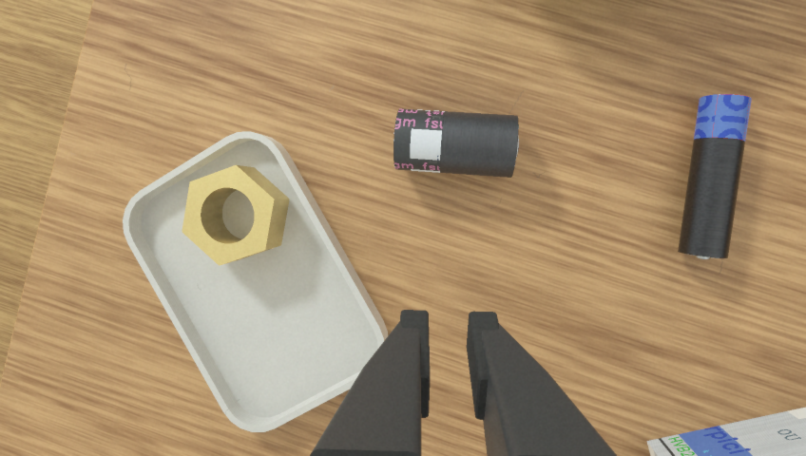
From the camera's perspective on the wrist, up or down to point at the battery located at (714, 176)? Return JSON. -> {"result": "up"}
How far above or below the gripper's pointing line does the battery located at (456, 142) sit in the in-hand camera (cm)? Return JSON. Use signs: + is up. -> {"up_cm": 3.5}
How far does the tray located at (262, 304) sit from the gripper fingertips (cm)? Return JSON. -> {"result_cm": 12.1}
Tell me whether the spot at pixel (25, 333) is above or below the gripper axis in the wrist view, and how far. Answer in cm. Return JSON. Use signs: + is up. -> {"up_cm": -6.8}
